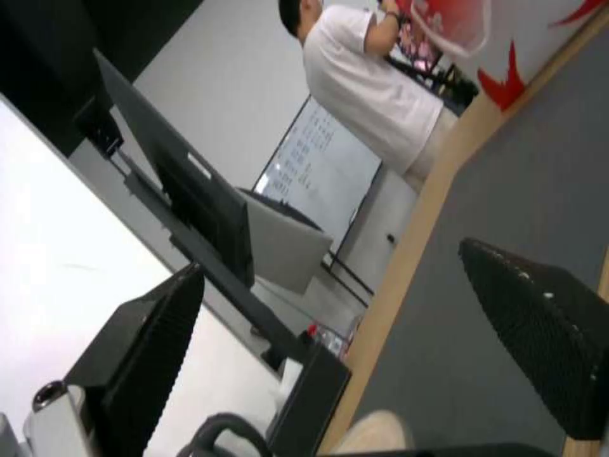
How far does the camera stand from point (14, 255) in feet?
2.50

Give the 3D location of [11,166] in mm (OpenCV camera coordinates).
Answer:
(-763, -125, 788)

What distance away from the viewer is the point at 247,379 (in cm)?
80.7

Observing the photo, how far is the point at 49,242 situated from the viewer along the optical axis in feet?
2.56

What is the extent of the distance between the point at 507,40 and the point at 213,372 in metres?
0.82

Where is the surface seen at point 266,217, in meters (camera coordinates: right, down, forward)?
(-0.250, -0.065, 1.955)

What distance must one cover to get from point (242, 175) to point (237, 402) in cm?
245.3

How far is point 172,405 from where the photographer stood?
767mm

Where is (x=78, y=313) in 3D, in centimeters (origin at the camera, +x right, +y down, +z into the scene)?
(-57.5, 15.6, 76.9)

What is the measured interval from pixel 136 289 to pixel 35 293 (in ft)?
0.78

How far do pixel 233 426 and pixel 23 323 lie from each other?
557 millimetres

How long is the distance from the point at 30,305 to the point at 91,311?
0.463 feet

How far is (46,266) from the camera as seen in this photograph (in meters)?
0.77

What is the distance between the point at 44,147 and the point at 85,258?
0.828 feet

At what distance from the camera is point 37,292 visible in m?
0.76

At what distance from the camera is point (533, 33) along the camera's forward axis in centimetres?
48.5

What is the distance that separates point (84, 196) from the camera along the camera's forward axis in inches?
31.83

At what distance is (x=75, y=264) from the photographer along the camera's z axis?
78.4 centimetres
